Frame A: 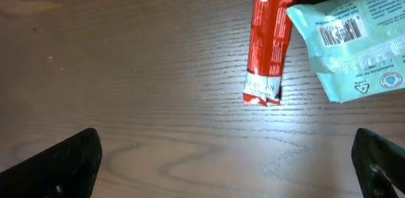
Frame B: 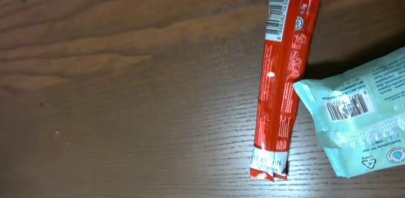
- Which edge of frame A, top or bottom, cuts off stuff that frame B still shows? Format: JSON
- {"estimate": "top"}
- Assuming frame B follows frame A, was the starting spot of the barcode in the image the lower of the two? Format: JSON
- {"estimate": "no"}
